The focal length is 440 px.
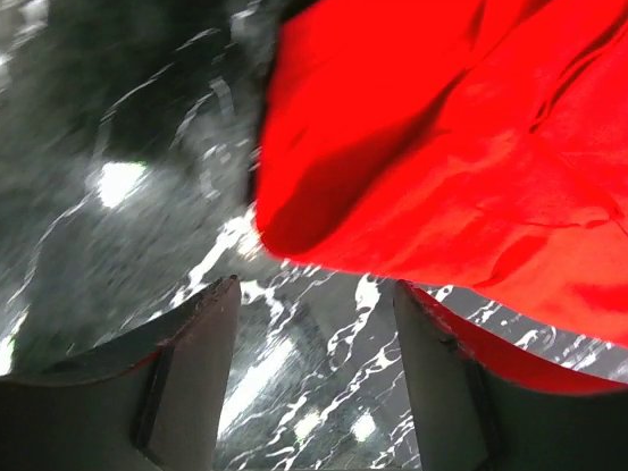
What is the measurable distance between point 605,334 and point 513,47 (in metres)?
0.368

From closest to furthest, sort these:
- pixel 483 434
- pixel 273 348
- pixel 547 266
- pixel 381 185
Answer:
1. pixel 483 434
2. pixel 381 185
3. pixel 273 348
4. pixel 547 266

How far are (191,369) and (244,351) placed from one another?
15.6 cm

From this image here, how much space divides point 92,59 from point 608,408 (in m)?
0.149

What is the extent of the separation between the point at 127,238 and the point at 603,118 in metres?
0.234

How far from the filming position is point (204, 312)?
0.107 meters

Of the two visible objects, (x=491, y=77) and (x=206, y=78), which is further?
(x=491, y=77)

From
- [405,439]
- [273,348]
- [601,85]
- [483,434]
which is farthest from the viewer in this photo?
[405,439]

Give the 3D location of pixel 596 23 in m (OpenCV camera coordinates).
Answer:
(0.118, -0.089, 0.180)

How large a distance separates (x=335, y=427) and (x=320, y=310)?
0.145 m

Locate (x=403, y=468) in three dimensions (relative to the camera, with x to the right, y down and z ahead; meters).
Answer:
(0.095, 0.247, 0.468)

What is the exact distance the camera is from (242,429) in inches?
11.58

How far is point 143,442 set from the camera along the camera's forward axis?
0.230 ft

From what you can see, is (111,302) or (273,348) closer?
(111,302)

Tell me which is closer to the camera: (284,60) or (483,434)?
(483,434)

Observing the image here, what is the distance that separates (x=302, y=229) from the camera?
18.3 centimetres

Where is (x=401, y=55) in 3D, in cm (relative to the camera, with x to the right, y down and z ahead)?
(3.3, -6.9, 16.6)

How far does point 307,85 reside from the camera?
0.525 feet

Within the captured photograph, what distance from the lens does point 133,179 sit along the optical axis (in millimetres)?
161

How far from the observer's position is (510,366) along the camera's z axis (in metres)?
0.077

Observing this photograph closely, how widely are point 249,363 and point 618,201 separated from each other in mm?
252

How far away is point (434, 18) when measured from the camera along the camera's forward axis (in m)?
0.163

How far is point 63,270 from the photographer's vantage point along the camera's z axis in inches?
6.78
